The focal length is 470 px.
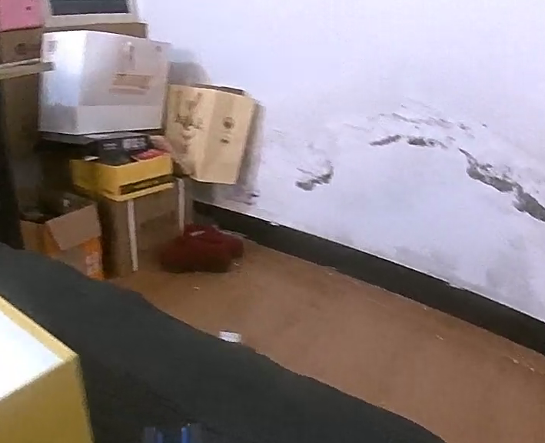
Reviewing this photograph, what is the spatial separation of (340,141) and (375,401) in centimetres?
84.7

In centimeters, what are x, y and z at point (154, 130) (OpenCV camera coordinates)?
(-42.2, -35.0, 171.7)

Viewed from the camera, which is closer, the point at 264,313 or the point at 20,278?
the point at 20,278

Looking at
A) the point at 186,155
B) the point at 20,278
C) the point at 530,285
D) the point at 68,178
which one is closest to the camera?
the point at 20,278

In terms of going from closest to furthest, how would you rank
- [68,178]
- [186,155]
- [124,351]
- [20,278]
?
[124,351], [20,278], [68,178], [186,155]

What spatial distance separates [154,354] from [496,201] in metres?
1.212

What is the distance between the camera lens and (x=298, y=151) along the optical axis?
166.4 cm

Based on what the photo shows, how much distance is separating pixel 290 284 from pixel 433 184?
585 mm

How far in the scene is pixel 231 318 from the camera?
4.499 ft

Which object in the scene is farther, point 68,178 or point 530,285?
point 68,178

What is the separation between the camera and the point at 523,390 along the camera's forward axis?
118.1cm

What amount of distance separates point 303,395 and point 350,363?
0.824 meters

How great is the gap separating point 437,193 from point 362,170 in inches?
10.33

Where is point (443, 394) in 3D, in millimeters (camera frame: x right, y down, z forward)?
(471, 426, 1147)

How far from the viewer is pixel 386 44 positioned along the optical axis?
1399 mm

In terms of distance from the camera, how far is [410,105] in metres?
1.419

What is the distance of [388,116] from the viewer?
1.465 meters

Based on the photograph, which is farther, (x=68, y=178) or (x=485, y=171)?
(x=68, y=178)

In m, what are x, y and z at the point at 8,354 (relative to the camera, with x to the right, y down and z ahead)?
(-0.265, 0.128, 0.410)

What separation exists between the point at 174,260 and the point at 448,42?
3.787 feet

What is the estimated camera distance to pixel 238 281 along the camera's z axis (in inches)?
61.95

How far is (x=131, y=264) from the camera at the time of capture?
153.6 centimetres

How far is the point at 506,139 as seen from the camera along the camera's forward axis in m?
1.291
